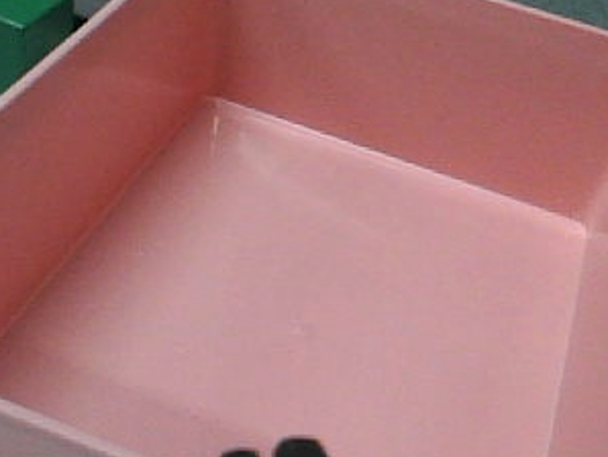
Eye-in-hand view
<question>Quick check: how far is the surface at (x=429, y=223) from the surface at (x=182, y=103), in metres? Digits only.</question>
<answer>0.138</answer>
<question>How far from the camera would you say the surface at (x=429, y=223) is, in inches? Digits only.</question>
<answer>19.6</answer>
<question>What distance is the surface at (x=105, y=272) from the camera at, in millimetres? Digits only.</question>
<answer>426</answer>
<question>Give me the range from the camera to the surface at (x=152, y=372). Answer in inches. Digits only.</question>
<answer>15.3</answer>
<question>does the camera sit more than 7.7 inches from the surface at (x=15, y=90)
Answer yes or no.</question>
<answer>Yes.</answer>
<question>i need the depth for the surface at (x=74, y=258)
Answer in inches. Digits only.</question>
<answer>16.9</answer>
